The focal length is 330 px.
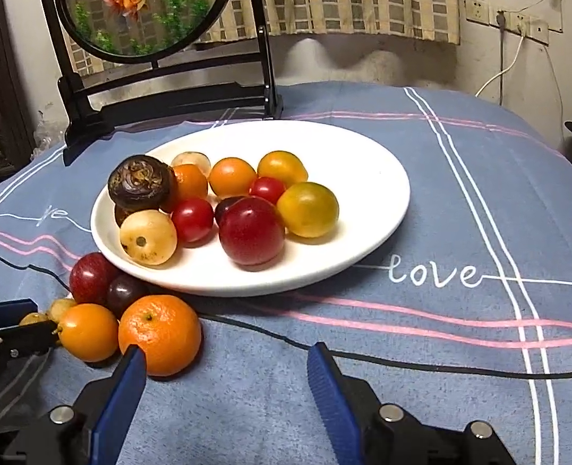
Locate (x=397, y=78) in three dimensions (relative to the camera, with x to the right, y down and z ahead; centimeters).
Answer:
(38.6, -50.9, 95.8)

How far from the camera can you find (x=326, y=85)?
563 millimetres

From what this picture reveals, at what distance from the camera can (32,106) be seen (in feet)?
3.87

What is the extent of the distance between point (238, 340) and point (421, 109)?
1.365ft

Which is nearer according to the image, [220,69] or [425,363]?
[425,363]

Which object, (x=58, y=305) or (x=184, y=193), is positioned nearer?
(x=58, y=305)

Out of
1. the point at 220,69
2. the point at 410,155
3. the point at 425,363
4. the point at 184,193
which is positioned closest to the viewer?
the point at 425,363

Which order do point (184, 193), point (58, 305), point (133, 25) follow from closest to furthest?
point (58, 305)
point (184, 193)
point (133, 25)

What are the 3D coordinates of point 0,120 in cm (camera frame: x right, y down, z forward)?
(-124.6, -56.8, 99.0)

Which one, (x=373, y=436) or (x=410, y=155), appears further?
(x=410, y=155)

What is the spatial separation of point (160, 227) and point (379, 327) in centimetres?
14.3

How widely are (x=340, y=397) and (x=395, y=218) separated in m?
0.14

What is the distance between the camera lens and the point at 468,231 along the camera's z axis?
22.3 cm

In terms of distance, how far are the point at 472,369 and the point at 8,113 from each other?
5.659 feet

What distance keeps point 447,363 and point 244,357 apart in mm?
106

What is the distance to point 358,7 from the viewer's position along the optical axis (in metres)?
0.79

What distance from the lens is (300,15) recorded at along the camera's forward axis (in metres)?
0.87

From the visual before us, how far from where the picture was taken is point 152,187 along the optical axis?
204 mm

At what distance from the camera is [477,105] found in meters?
0.46

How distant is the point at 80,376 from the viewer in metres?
0.15

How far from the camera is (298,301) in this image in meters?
0.19

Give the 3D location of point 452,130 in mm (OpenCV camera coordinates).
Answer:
(215, -130, 362)

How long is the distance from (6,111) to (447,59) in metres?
1.78
